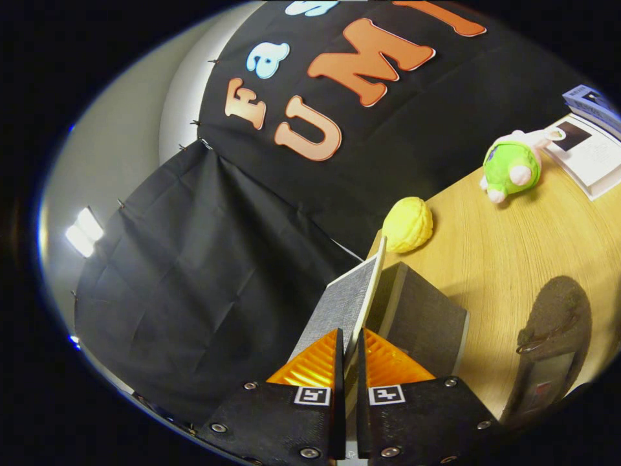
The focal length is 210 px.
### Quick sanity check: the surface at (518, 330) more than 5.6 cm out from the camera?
Yes.

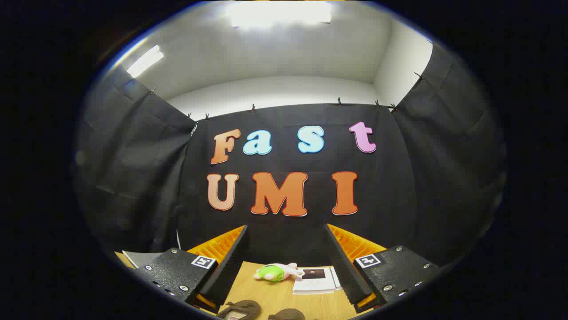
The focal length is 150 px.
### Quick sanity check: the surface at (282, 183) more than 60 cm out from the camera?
Yes.

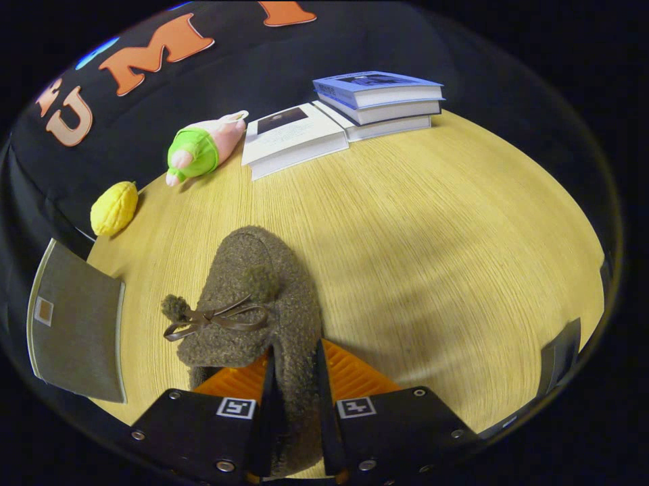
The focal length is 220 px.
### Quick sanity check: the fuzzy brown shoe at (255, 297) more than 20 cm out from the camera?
No.

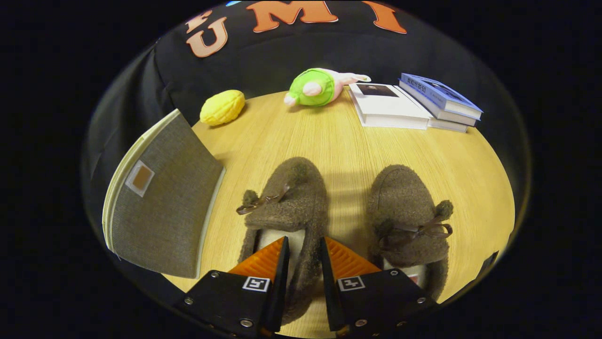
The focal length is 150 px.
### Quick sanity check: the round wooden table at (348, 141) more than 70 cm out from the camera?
No.

